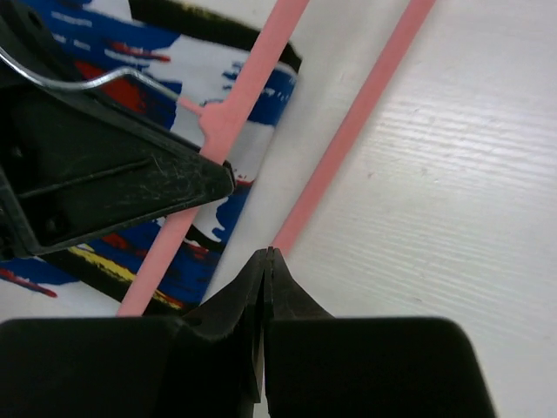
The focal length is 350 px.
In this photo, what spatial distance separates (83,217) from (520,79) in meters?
0.229

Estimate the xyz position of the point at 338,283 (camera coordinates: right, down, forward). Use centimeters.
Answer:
(3.5, 4.3, 20.6)

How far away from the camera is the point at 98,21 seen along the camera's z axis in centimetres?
20.7

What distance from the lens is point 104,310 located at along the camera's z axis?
0.240 meters

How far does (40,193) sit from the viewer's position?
129 mm

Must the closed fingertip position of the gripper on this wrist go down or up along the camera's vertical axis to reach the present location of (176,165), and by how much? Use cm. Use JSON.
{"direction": "up", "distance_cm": 3.8}

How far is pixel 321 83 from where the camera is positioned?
8.33 inches

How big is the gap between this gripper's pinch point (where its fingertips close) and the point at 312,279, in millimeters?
69

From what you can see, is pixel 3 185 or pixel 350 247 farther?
pixel 350 247

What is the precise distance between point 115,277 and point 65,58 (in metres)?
0.148

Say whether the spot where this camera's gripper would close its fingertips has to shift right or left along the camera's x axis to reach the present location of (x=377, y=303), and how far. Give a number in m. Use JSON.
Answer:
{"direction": "right", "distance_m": 0.062}

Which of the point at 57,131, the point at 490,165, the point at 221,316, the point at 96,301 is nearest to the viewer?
the point at 221,316

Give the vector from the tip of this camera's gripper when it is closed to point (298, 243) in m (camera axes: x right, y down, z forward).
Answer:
(0.016, 0.000, 0.064)

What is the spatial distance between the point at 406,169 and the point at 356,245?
0.053 meters

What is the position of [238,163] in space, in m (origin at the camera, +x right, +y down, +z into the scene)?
(-0.024, -0.028, 0.199)

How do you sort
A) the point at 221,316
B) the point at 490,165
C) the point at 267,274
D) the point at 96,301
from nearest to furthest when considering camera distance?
the point at 221,316, the point at 267,274, the point at 490,165, the point at 96,301

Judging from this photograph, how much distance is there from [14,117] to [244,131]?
104 millimetres

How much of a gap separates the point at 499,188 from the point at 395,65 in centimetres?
9.0

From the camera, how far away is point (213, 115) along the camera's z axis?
0.144m

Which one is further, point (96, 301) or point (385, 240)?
point (96, 301)

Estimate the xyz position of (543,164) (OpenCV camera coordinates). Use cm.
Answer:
(14.2, -2.6, 18.3)

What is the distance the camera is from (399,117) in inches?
7.92

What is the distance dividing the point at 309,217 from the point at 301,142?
47 mm

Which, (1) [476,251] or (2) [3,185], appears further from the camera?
(1) [476,251]

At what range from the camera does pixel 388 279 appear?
200mm

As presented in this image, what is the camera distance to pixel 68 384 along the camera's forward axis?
30 mm

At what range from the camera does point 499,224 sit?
0.615ft
